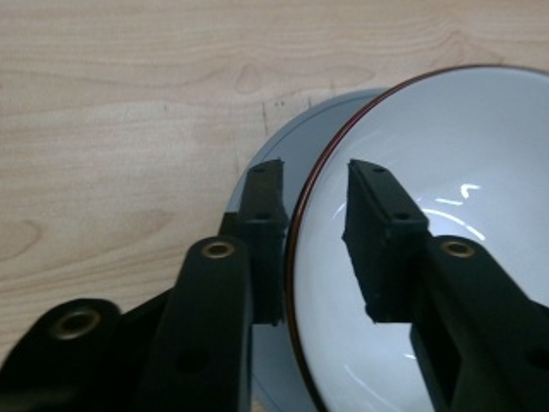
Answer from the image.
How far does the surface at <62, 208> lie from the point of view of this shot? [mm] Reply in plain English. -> 153 millimeters.
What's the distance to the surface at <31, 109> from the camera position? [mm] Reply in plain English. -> I'd estimate 160 millimeters.
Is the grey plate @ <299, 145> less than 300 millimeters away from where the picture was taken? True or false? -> true
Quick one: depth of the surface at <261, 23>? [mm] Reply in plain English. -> 174 millimeters.
